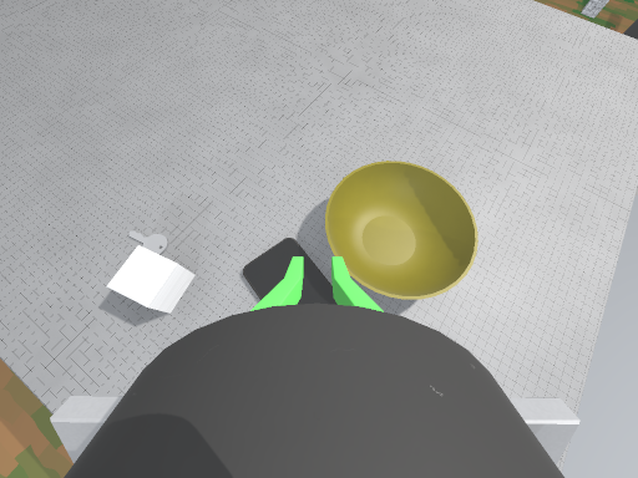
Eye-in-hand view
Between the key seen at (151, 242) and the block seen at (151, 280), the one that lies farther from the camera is the key.
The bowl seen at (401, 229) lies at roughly 32.5 centimetres from the camera.
